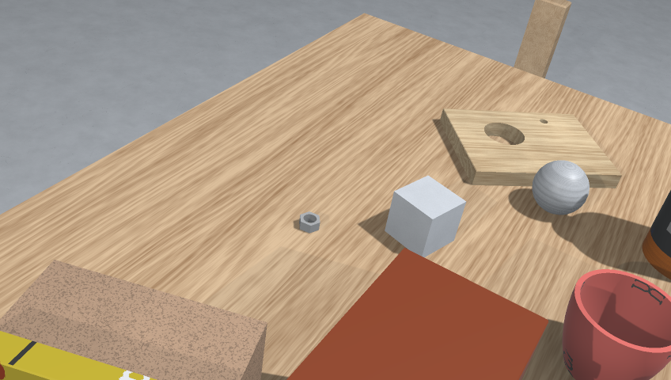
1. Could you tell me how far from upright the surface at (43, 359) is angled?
about 79 degrees
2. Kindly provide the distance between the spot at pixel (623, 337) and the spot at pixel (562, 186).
about 12.1 centimeters
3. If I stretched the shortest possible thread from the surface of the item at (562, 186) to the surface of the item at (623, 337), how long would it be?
about 10.0 centimeters
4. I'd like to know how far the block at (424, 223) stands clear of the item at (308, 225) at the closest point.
about 4.5 centimeters
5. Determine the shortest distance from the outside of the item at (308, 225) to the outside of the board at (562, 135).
about 13.4 centimeters
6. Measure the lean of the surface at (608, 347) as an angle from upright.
about 2 degrees
